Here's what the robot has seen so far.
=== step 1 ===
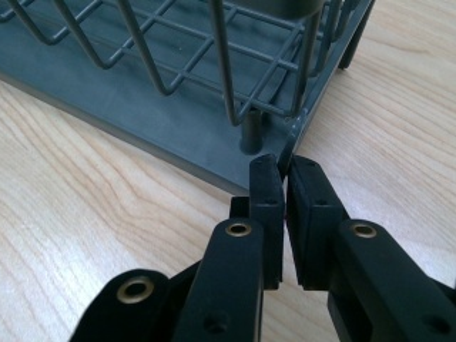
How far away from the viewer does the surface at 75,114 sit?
16.3cm
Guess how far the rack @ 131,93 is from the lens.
14.2cm
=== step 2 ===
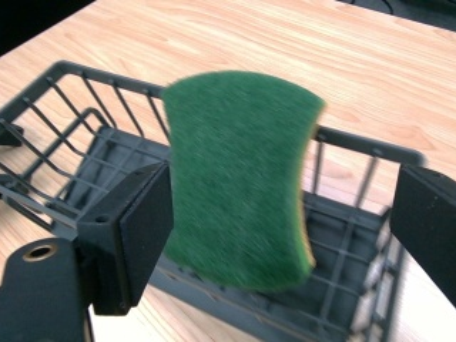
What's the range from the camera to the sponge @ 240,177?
13.9cm
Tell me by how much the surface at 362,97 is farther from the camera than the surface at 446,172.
5.6cm
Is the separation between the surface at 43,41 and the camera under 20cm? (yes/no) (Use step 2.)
No
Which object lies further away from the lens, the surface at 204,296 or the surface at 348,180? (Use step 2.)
The surface at 348,180
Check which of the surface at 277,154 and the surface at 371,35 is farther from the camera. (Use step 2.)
The surface at 371,35
